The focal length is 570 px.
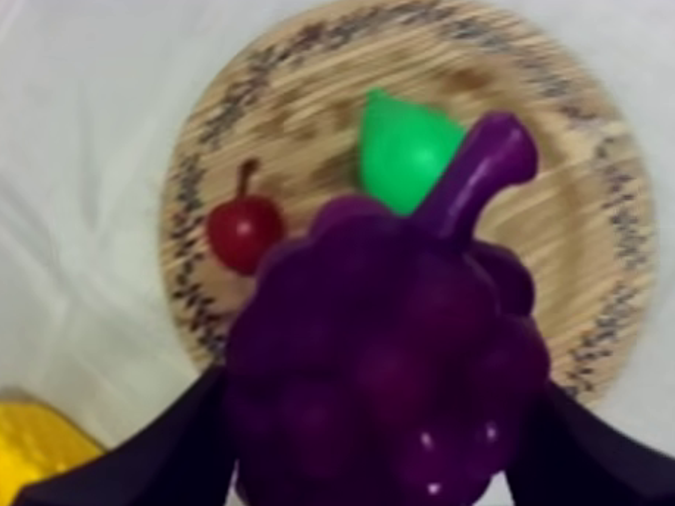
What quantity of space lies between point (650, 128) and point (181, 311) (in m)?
0.340

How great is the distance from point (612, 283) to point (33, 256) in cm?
42.7

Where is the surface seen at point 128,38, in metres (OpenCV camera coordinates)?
(-0.161, -0.164, 0.394)

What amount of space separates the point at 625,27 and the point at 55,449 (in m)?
0.479

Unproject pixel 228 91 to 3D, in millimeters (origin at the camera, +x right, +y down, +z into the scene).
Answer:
(-74, -109, 369)

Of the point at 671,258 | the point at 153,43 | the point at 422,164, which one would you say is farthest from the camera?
the point at 153,43

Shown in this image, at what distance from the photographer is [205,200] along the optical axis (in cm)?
37.6

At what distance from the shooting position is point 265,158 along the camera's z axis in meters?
0.375

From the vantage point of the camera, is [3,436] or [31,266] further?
[31,266]

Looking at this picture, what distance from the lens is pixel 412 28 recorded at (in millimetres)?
349

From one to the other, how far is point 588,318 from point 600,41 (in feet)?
0.605

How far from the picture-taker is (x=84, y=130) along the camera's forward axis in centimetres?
40.1

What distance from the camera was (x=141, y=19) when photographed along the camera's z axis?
0.391m

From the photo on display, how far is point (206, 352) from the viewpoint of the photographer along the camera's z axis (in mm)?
376

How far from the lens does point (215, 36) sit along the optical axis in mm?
381

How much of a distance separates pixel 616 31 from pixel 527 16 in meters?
0.064

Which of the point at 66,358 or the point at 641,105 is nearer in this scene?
the point at 641,105

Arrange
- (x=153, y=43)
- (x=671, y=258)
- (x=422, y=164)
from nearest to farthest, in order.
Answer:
(x=422, y=164) → (x=671, y=258) → (x=153, y=43)

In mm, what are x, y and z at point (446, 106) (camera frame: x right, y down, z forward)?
(70, -94, 354)

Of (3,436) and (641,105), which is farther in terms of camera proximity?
(641,105)

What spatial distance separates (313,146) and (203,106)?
82 millimetres

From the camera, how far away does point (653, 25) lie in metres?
0.325

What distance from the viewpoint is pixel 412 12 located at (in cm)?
34.7
